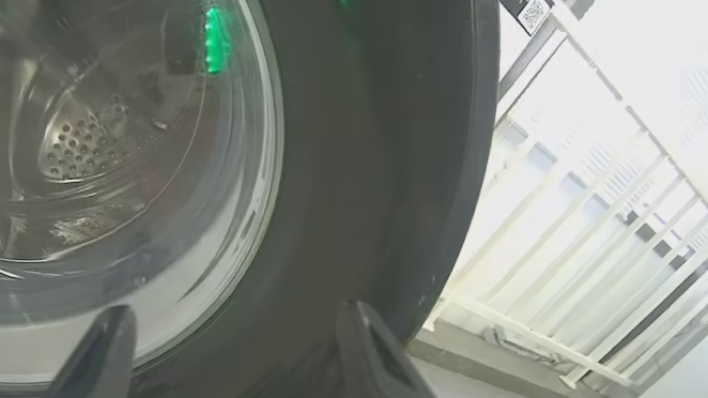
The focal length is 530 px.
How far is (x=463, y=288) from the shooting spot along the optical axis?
202.0cm

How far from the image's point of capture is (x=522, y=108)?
171.8 cm

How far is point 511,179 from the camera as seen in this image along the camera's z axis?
72.72 inches

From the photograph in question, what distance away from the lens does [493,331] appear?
2267 millimetres

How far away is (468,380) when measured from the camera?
2046 millimetres

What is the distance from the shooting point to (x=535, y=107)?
5.675 ft

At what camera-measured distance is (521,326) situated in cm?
228.0
